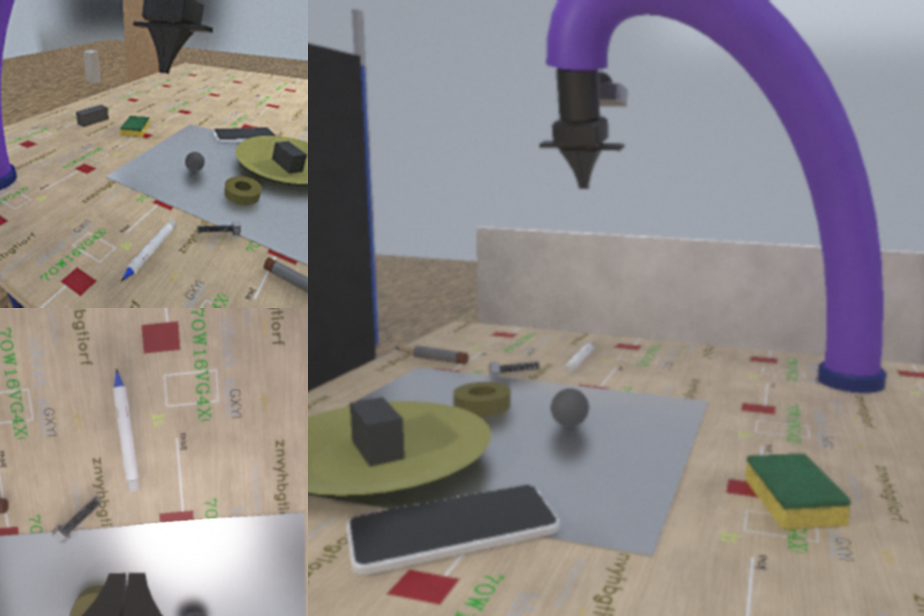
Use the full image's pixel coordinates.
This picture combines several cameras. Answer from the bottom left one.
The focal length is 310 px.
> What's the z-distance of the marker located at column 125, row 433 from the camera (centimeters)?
around 34.4 cm
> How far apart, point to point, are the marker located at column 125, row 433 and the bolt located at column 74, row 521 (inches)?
around 4.5 in
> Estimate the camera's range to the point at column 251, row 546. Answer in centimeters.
around 36.6 cm
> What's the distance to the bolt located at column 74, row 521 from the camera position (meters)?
around 0.349 m
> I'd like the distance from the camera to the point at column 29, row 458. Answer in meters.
around 0.360 m
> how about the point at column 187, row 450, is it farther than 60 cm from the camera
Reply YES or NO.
NO
